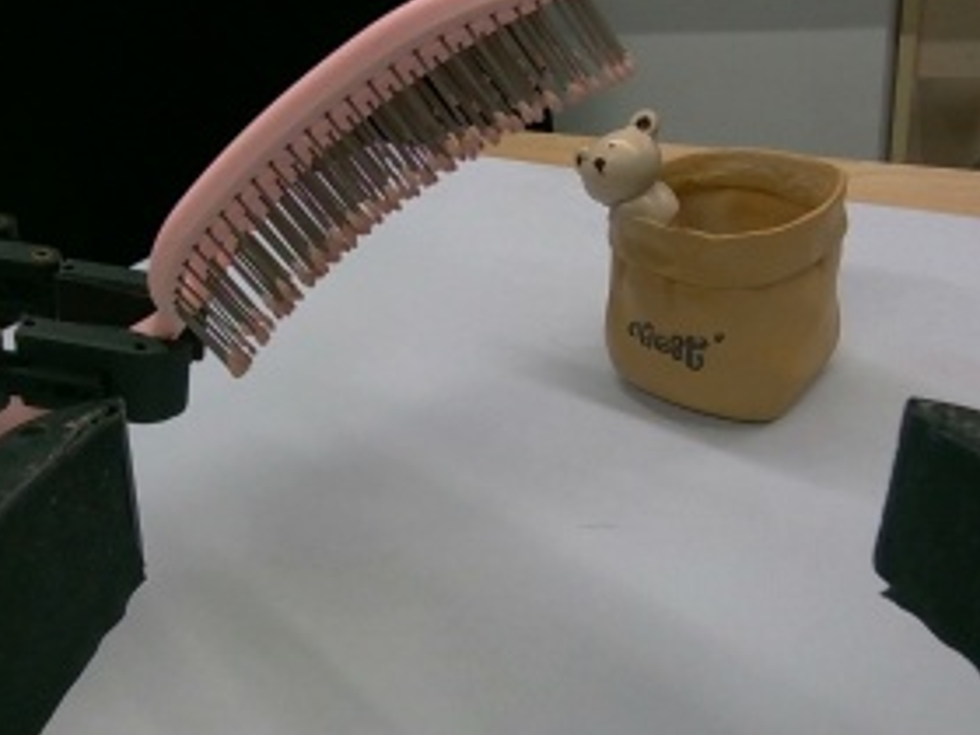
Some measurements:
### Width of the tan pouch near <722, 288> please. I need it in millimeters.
74 mm

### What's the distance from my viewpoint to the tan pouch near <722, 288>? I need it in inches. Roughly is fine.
10 in

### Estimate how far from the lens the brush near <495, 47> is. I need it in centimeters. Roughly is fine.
15 cm

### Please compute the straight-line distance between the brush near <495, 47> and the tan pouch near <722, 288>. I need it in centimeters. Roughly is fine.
13 cm

